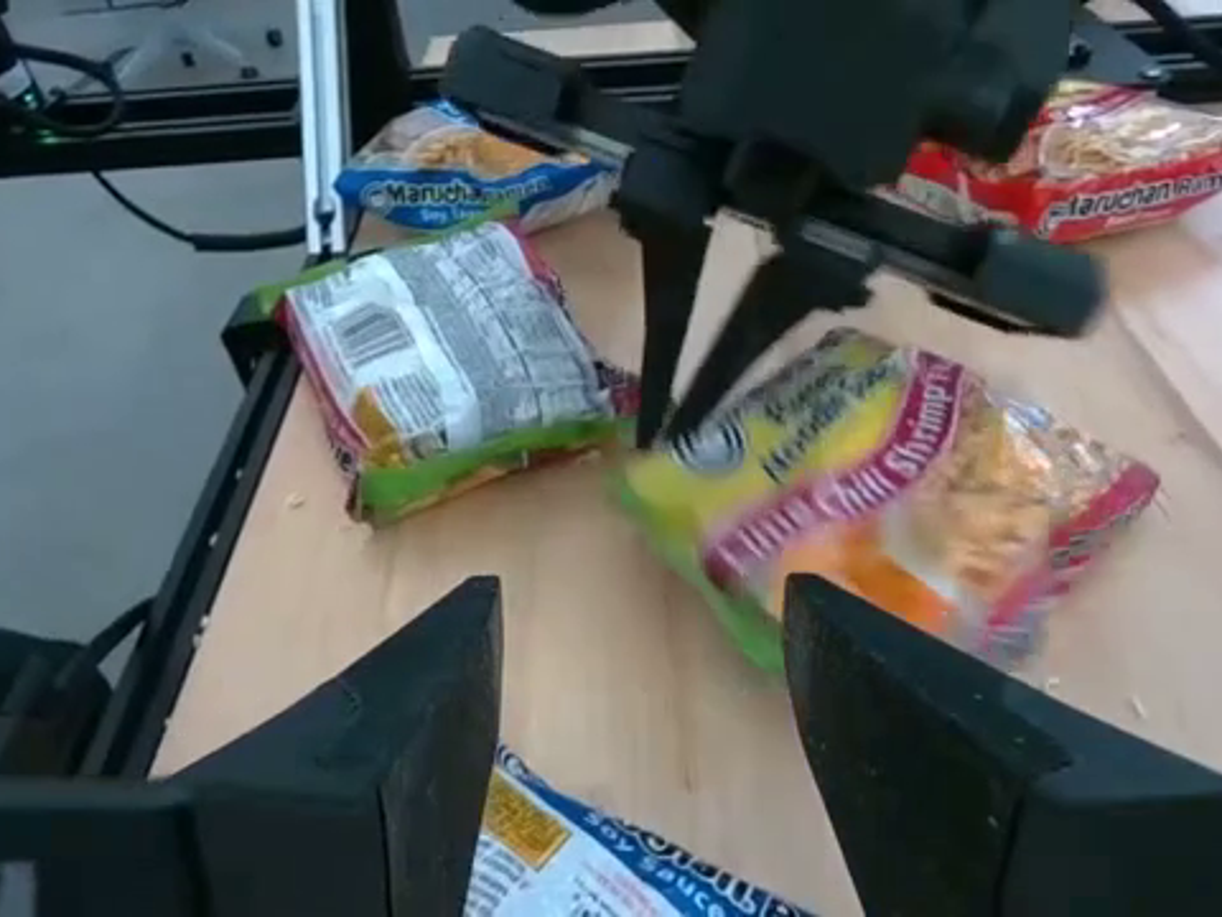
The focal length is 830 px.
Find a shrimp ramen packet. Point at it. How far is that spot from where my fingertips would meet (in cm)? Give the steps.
Where the fingertips would meet: at (653, 603), depth ≈ 10.9 cm
Shrimp ramen packet: at (882, 480), depth ≈ 21.9 cm
Ahead = object depth - fingertip depth = 21.9 - 10.9 = 11.0 cm
Right of the fingertips ≈ 7.1 cm
Down from the fingertips ≈ -1.4 cm
Total distance = sqrt(ahead^2 + right^2 + down^2) = sqrt(11.0^2 + 7.1^2 + (-1.4)^2) = 13.2 cm
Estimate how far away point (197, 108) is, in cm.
50.8
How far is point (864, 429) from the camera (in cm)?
22.7
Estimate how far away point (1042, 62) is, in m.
0.172
